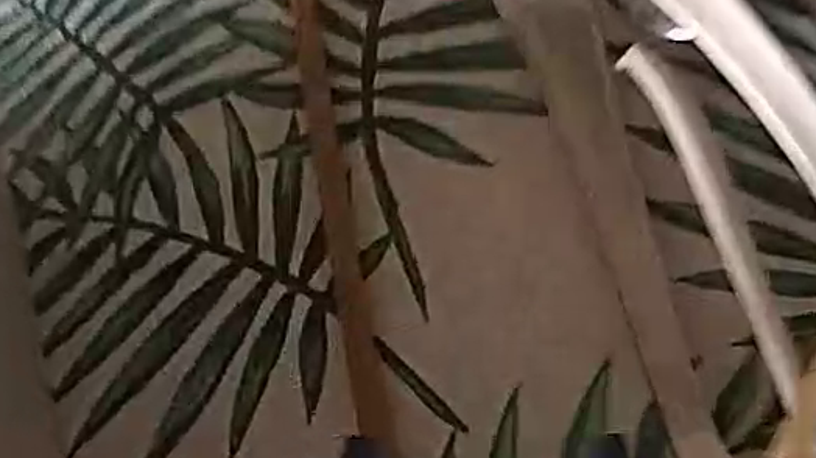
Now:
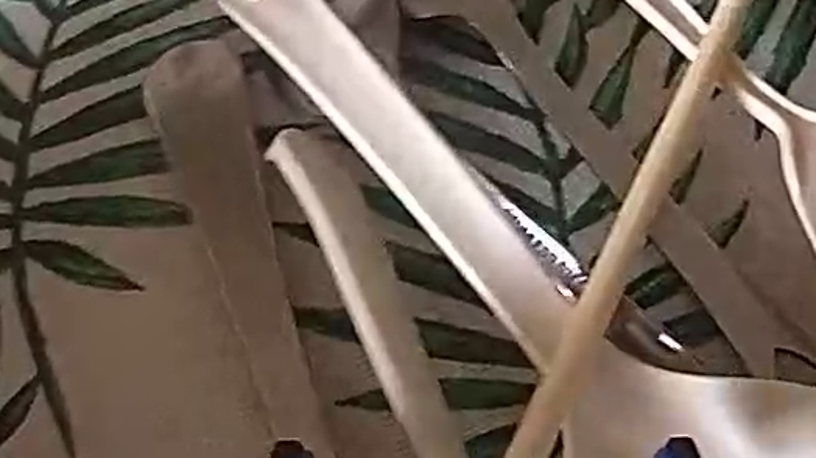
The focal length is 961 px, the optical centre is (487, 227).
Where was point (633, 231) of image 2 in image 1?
out of view
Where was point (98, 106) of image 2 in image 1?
[447, 6]
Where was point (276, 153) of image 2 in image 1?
[629, 65]
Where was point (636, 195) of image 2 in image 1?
out of view
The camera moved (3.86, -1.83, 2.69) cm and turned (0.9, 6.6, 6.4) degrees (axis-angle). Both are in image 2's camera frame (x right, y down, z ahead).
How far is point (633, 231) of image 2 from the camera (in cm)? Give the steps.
Match in image 1: out of view, so can't triangulate
Depth ≈ 14.2 cm
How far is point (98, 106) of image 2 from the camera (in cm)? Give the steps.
Match in image 1: (447, 6)
Lens distortion: too large to triangulate
Depth ≈ 17.6 cm
